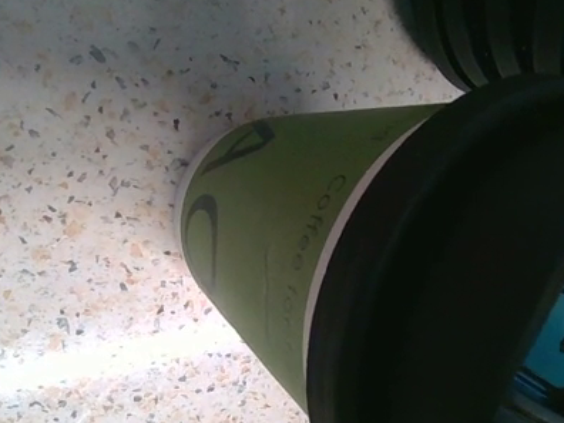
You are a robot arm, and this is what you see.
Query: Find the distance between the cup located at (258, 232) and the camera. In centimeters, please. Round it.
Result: approx. 11 centimeters
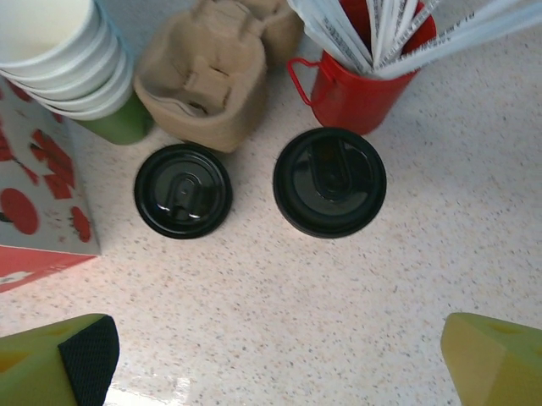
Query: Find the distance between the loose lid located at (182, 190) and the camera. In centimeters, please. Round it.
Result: approx. 32 centimeters
